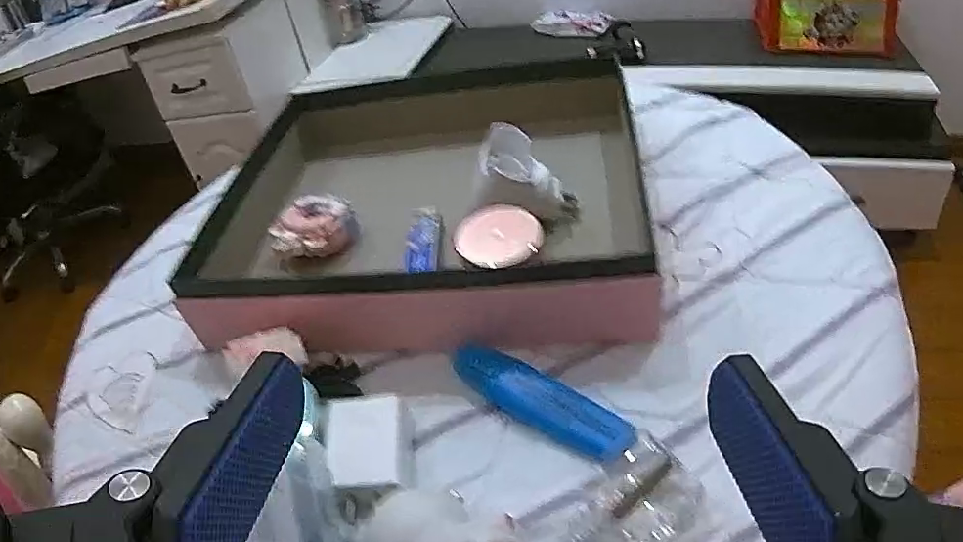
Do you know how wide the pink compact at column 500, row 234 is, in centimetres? Around 4.7 centimetres across.
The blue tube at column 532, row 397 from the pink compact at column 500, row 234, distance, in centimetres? About 8.4 centimetres.
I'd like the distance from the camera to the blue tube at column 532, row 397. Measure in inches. I'd say 10.8 inches.
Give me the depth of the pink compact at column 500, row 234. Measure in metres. 0.308 metres.
